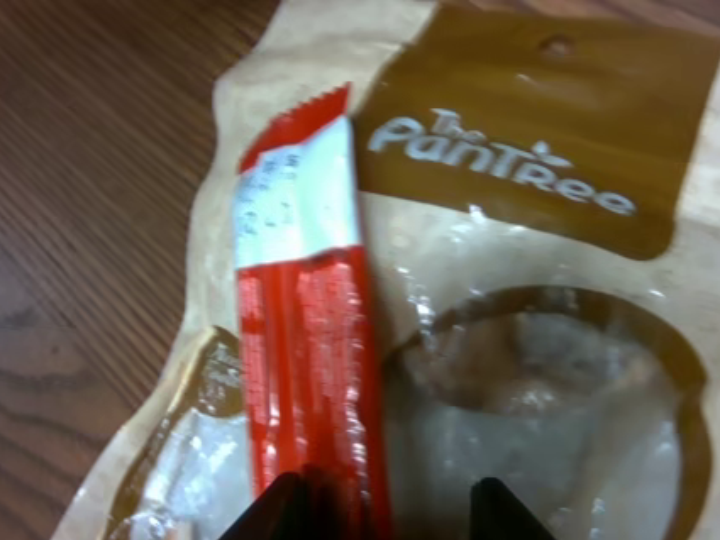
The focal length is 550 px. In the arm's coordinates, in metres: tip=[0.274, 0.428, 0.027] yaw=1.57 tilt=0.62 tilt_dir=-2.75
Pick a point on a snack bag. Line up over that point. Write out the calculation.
Snack bag: at (651, 193)
Where the gripper would land: (395, 503)
Error right in the picture ≈ 0.045 m
Error up in the picture ≈ 0.056 m
Picture right, in the arm's axes = (cos(yaw), sin(yaw)) = (cos(1.57), sin(1.57)) = (0.001, 1.000)
Picture up, in the arm's axes = (-sin(yaw), cos(yaw)) = (-1.000, 0.001)
Move = error right * picture right + error up * picture up = 0.045 * (0.001, 1.000) + 0.056 * (-1.000, 0.001) = (-0.056, 0.045) m
Target = tip + move = (0.274, 0.428) + (-0.056, 0.045) = (0.218, 0.473) m
Length of the move = sqrt((-0.056)^2 + 0.045^2) = 0.072 m
Lined up already (within 0.02 m)? 0.072 >= 0.02, so no
